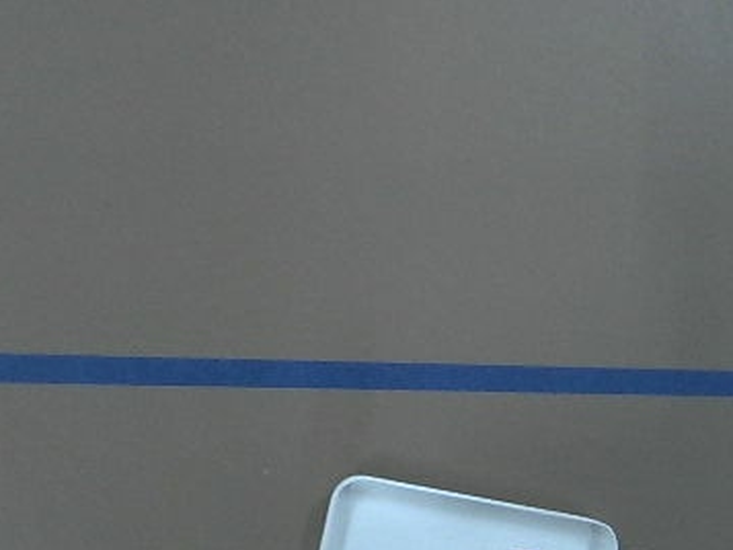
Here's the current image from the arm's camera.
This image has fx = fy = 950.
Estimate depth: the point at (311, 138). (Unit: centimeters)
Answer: 35.0 cm.
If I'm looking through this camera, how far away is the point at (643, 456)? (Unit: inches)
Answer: 13.9 in.
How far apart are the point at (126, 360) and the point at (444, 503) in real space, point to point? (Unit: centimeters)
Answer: 12.3 cm.
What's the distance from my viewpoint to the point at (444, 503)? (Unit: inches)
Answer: 13.4 in.
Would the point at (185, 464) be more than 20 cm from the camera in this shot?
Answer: Yes.
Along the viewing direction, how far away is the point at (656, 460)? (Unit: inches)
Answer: 13.9 in.
